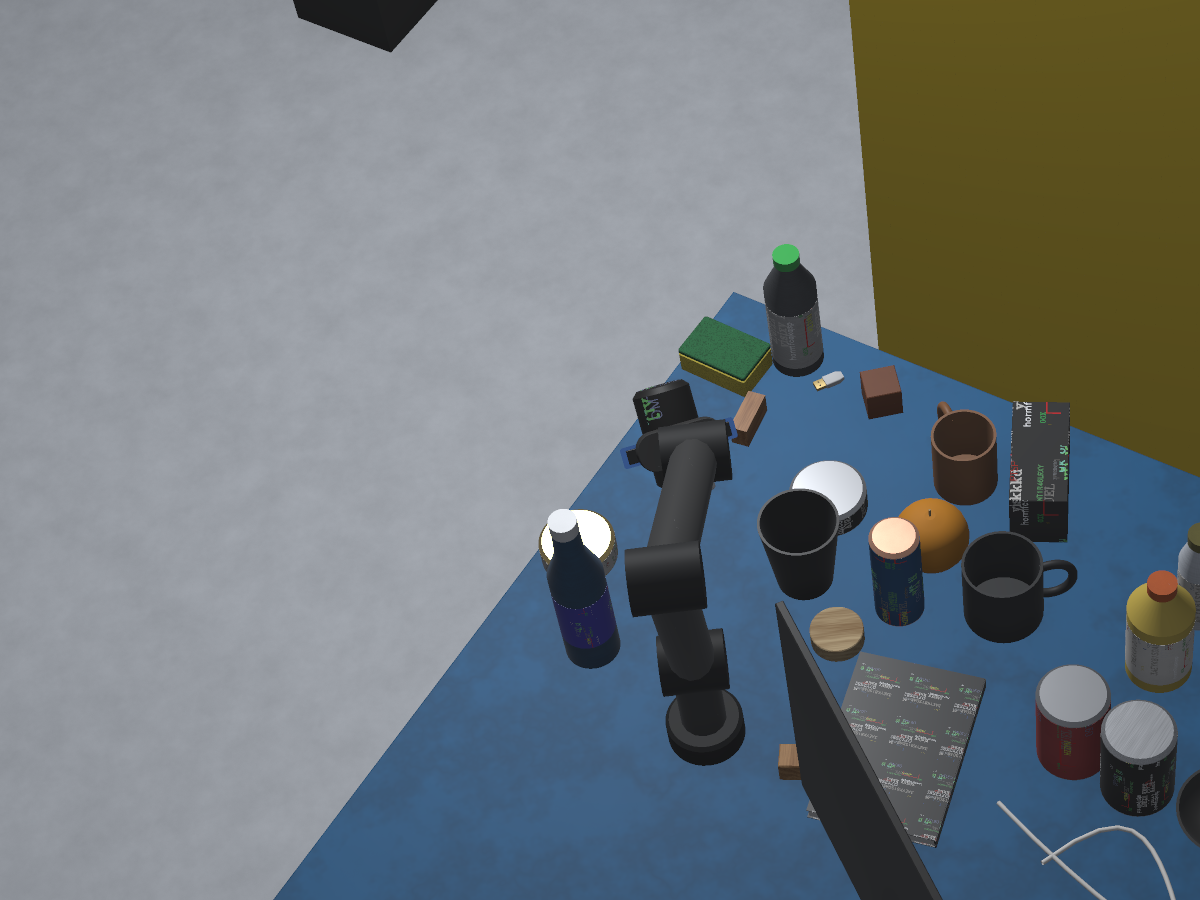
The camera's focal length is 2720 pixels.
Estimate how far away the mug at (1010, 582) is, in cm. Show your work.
Real size ≈ 11.4 cm
Opposite edges: (980, 636), (1033, 543)
Size in pixels = √((1033 − 980)² + (636 − 543)²) = 107 px
Distance from the camera = focal length × real size ÷ size in pixels = 2720 × 11.4 ÷ 107 = 289.8 cm
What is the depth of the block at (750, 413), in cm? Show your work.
Real size ≈ 6.3 cm
Opposite edges: (736, 443), (760, 394)
Size in pixels = √((760 − 736)² + (443 − 394)²) = 55 px
Distance from the camera = focal length × real size ÷ size in pixels = 2720 × 6.3 ÷ 55 = 311.6 cm
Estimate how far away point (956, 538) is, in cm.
288.8
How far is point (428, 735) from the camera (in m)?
2.898
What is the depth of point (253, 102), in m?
4.486
